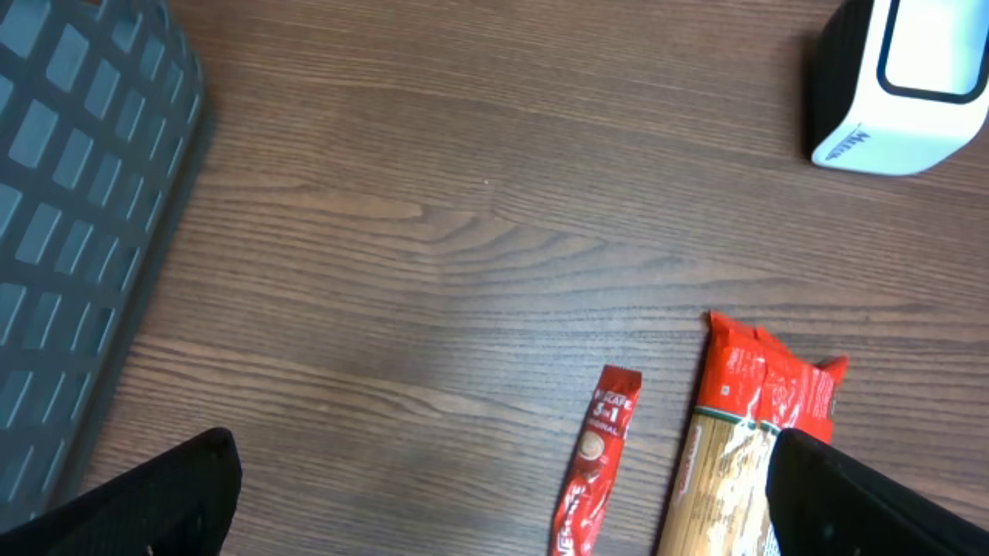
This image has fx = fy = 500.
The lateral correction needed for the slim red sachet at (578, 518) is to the right.
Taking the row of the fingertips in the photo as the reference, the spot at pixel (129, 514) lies below it.
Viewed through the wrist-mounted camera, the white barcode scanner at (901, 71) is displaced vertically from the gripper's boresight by 52 millimetres up.
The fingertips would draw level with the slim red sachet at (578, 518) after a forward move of 139 millimetres.
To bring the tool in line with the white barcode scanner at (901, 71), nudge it right.
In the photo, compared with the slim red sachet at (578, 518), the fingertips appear higher.
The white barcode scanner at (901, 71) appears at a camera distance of 320 millimetres.
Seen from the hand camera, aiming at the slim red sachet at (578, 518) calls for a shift down.
